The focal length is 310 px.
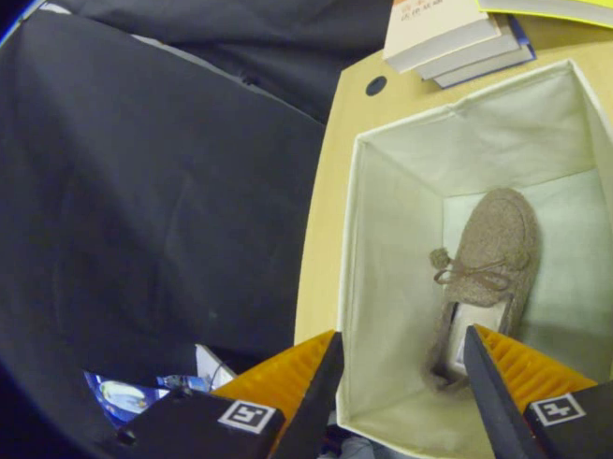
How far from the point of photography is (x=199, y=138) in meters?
0.861

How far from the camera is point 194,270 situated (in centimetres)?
94.1

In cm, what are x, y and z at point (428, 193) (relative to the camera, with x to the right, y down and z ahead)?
(13.2, -4.5, 31.5)

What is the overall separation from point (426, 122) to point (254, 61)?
0.816 m

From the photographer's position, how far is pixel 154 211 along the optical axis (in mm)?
857

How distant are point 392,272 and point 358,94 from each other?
0.538 metres

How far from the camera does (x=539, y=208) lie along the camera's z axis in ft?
0.816

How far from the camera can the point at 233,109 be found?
34.58 inches

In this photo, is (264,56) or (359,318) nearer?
(359,318)

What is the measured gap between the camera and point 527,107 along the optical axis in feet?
0.512

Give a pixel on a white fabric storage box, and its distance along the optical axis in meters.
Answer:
(388, 179), 0.270 meters

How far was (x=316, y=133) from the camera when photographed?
101.4 cm

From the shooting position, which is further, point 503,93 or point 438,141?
point 438,141

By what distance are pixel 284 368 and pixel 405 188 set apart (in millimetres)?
231

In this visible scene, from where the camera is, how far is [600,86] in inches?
8.00

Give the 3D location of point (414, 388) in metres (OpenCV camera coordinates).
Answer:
(0.094, 0.186, 0.256)

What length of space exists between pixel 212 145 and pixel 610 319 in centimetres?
99.2

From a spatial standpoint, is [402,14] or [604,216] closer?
[604,216]
